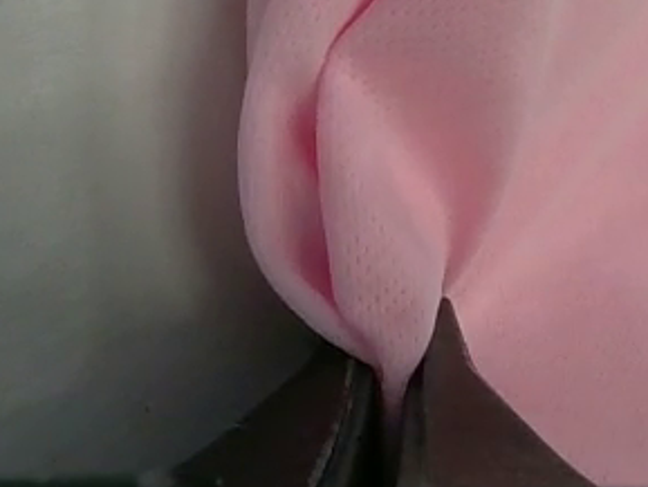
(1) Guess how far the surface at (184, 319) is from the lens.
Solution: 129 millimeters
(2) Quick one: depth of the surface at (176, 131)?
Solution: 123 millimeters
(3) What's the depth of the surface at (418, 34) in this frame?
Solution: 125 millimeters
